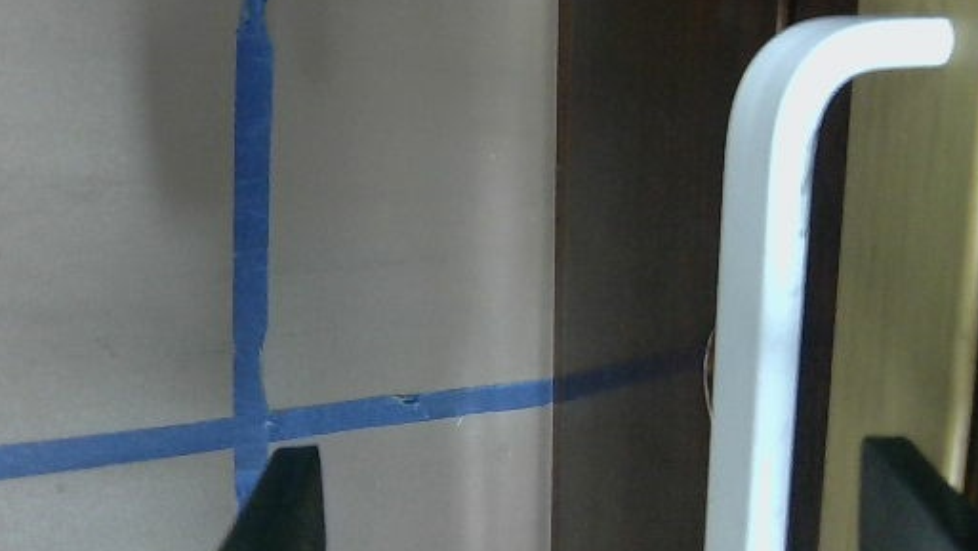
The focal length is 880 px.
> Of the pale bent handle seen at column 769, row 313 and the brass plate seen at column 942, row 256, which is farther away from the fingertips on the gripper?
The brass plate
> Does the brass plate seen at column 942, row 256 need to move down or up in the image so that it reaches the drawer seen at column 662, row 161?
Up
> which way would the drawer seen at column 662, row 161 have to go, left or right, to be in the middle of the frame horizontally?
Left
